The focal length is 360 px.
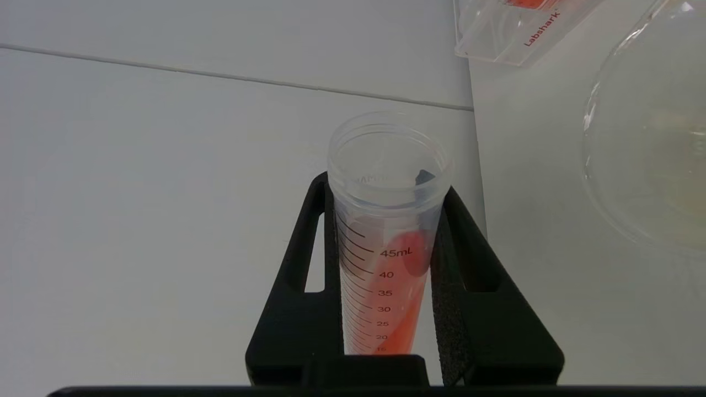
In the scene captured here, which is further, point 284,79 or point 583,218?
point 284,79

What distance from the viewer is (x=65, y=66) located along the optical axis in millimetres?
375

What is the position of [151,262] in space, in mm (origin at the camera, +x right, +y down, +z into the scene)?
(-186, 62, 333)

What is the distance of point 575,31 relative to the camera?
0.289m

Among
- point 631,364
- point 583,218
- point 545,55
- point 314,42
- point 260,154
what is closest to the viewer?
point 631,364

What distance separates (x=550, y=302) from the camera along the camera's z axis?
30.1 cm

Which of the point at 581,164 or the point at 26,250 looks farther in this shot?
the point at 26,250

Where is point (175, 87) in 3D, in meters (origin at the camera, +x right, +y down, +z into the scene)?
(-0.191, -0.119, 0.388)

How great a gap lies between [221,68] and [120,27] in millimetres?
120

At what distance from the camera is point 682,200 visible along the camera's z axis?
13.2 centimetres

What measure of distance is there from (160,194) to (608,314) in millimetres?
395

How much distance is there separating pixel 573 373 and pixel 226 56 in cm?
45.4

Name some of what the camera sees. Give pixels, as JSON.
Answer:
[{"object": "clear graduated test tube", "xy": [386, 231]}]

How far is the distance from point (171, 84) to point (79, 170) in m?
0.127

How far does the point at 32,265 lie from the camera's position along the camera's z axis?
1.065ft

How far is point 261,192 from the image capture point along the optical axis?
1.203 ft

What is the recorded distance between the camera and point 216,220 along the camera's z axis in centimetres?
35.1

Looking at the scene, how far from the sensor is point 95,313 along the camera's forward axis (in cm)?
31.7
